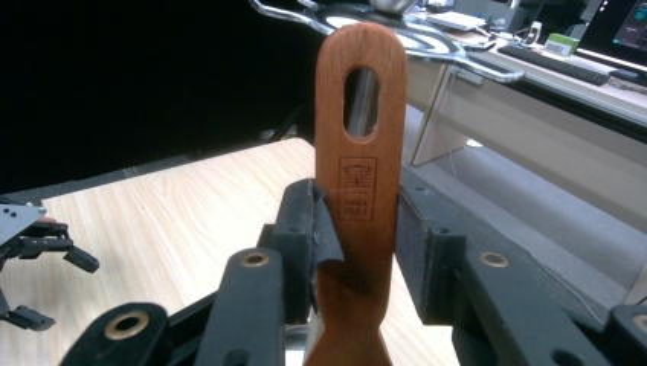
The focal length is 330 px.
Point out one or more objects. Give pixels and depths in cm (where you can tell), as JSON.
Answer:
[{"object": "hooked disc", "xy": [426, 35]}, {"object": "spatula handle", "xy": [362, 153], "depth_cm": 9.1}]

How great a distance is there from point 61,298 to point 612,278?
229.4cm

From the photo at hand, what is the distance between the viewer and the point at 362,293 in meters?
0.098

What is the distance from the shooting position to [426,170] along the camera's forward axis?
2.276 metres

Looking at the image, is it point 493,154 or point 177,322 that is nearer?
point 177,322

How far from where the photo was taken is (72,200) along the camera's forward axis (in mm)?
559

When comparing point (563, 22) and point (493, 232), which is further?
point (563, 22)

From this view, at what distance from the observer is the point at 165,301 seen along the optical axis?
444 millimetres

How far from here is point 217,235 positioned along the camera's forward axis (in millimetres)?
545

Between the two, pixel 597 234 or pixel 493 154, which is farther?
pixel 493 154

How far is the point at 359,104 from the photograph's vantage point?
0.092 meters

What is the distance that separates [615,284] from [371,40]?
2269mm

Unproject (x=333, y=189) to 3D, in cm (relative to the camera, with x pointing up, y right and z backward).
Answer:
(-0.2, 0.3, -9.3)

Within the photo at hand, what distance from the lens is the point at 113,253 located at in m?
0.490

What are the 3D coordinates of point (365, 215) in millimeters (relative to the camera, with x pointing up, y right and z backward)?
(-9, 12, -94)

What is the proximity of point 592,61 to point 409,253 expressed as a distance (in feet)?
7.916

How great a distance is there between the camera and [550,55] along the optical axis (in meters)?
1.782

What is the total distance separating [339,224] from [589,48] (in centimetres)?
243.9
